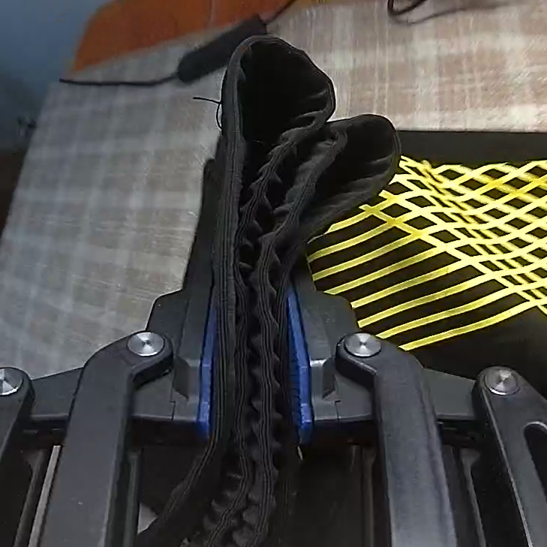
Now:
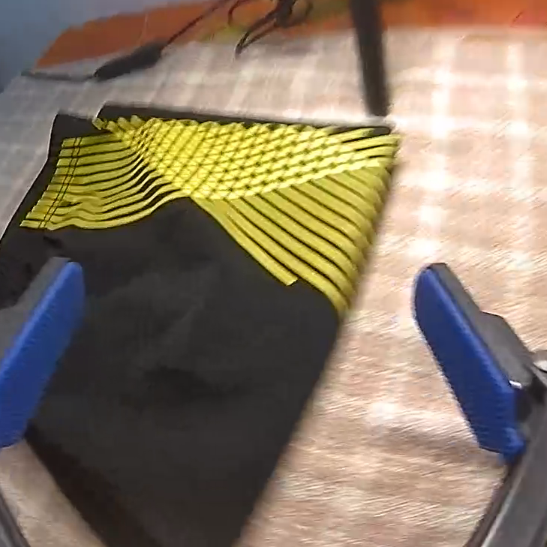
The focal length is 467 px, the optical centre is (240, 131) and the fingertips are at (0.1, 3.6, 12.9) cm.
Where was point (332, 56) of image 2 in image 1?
[536, 11]
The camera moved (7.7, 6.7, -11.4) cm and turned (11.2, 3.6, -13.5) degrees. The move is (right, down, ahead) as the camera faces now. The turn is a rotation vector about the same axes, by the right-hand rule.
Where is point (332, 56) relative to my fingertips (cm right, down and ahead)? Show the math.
In image 1: (536, 11)
Lens distortion: too large to triangulate
Estimated depth ~ 32.3 cm
Right of the camera ~ 6.5 cm
Down from the camera ~ -5.3 cm
Offset = (right, down, depth) - fingertips = (6.5, -5.3, 32.3) - (0.1, 3.6, 12.9) = (6.4, -8.9, 19.4) cm
Is that point where the fingertips would close? no
